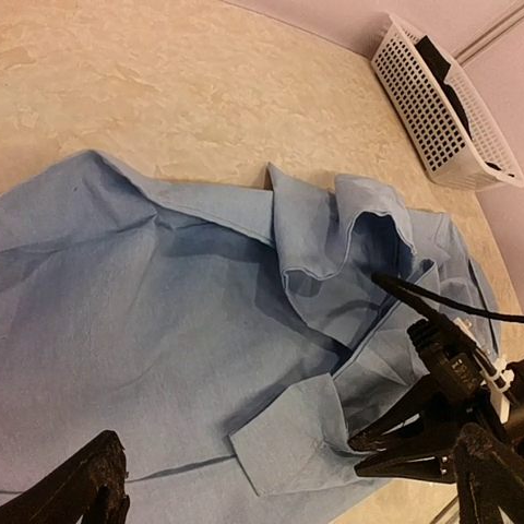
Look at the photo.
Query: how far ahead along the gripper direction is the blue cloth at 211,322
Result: 158 mm
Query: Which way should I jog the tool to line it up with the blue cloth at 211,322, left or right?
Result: Left
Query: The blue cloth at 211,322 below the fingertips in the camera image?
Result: No
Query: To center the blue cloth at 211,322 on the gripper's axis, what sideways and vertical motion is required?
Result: 51 mm left, then 68 mm down
